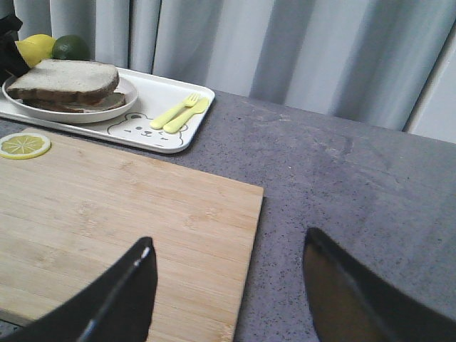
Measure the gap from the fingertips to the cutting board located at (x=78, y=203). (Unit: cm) The gap is 29.3 centimetres.
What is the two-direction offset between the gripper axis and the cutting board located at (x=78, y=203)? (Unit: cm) The gripper should go 15.7 centimetres left and 9.7 centimetres down.
